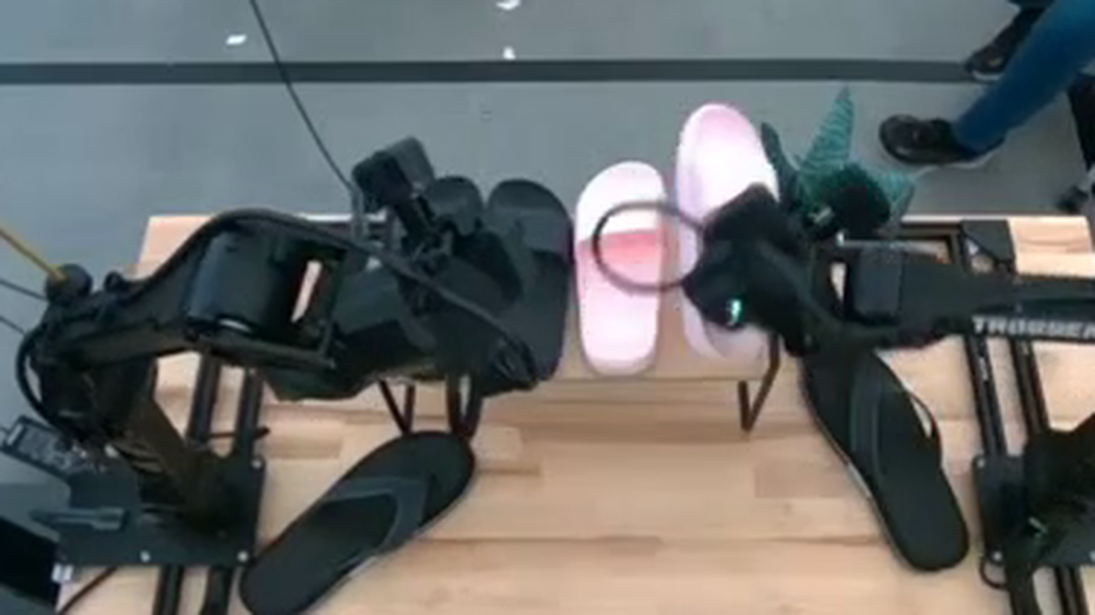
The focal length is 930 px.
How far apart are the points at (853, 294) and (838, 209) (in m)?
0.123
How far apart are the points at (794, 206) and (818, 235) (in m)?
0.033
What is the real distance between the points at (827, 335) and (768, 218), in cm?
12.4
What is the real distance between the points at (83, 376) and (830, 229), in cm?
58.3
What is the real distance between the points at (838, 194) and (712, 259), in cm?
13.8
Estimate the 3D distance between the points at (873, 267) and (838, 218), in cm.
11.5
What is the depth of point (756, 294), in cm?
69.2
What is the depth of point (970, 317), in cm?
66.7
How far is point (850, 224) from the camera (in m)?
0.796
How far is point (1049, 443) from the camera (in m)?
0.906
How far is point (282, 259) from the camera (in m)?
0.510
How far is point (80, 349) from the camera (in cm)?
57.9
